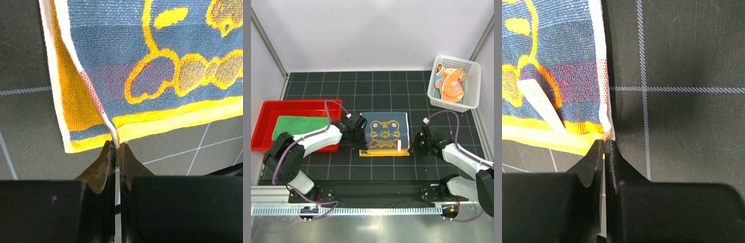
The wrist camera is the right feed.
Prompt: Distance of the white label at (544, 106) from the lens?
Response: 155 mm.

